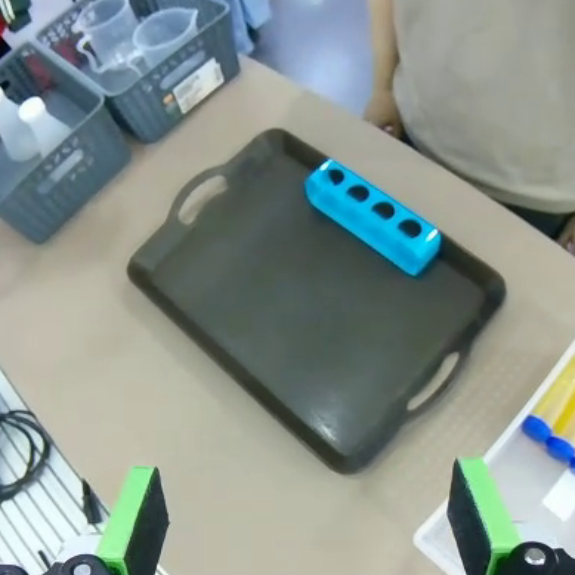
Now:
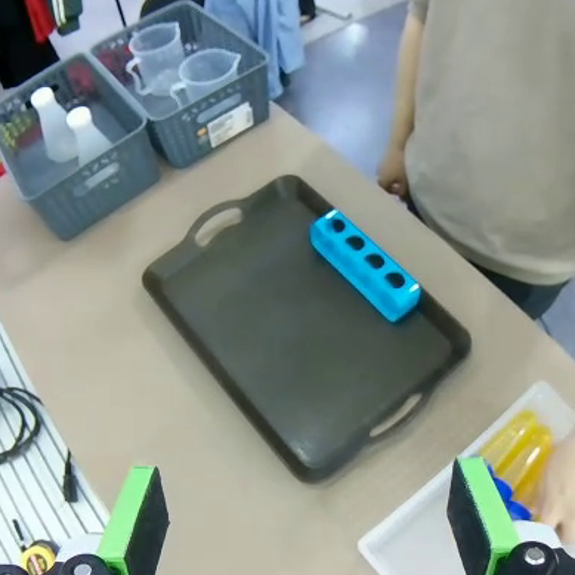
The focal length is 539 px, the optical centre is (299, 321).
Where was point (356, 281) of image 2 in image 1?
[366, 236]
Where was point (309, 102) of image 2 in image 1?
[284, 55]
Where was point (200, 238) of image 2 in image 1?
[184, 216]
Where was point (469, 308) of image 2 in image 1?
[496, 247]
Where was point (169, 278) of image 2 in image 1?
[156, 266]
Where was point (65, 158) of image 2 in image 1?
[28, 156]
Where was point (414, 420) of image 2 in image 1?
[456, 384]
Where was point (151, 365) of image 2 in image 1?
[153, 366]
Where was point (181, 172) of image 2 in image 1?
[152, 146]
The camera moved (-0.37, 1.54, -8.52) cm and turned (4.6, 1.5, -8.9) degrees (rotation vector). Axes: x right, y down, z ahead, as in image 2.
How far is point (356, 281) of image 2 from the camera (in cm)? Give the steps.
In image 1: (366, 236)
Lens distortion: small
With the camera's turn undone = (366, 236) rotated by (-4.6, -1.5, 8.9) degrees = (360, 290)
Parallax in y = 290 - 281 = 9 px, too small to triangulate
Estimated depth ≈ 71.7 cm
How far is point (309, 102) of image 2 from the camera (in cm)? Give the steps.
In image 1: (284, 55)
Lens distortion: too large to triangulate
Estimated depth ≈ 217.5 cm
